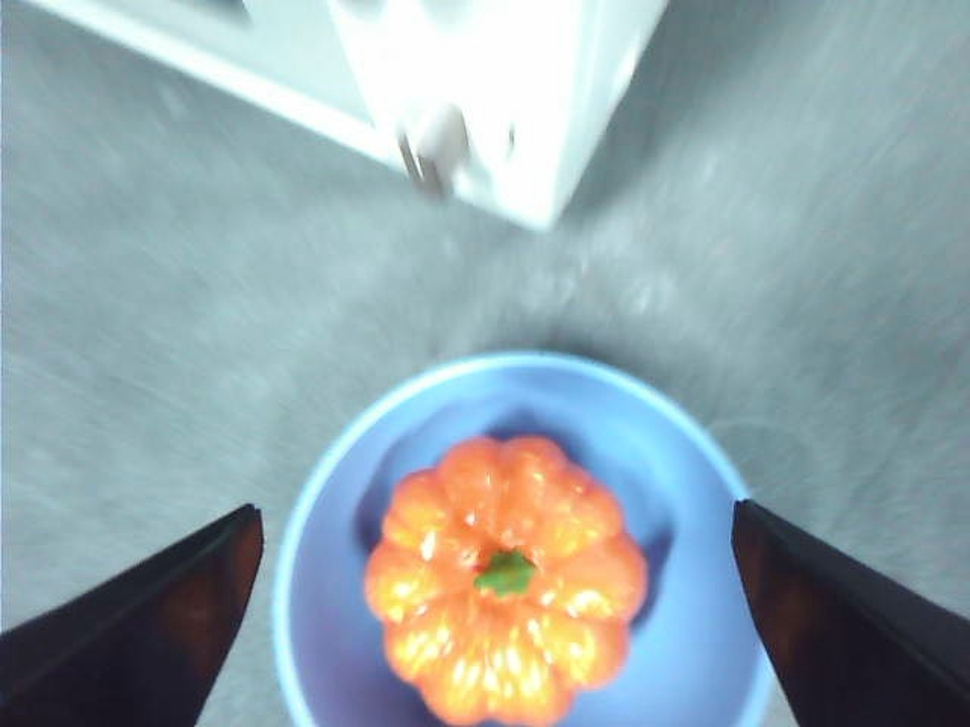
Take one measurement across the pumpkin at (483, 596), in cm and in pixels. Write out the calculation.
Real size ~ 7.7 cm
Endpoints: (392, 668), (612, 496)
Apparent size = sqrt((612 - 392)**2 + (668 - 496)**2) = 279 px
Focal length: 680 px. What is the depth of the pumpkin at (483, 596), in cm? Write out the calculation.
Distance from the camera = focal length * real size / apparent size = 680 * 7.7 / 279 = 18.8 cm
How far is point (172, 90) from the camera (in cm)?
27.6
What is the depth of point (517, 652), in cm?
18.1
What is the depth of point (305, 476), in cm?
24.9
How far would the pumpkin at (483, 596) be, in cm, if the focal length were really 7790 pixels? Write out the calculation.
Distance from the camera = focal length * real size / apparent size = 7790 * 7.7 / 279 = 215.0 cm
